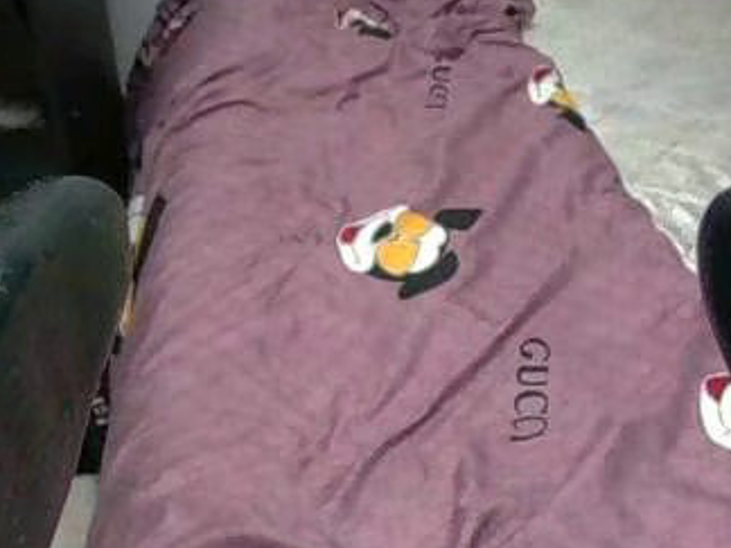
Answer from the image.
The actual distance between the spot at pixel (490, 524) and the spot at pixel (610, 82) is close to 702 mm.
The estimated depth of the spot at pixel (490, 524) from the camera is 535 mm.
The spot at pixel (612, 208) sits 792 mm from the camera.
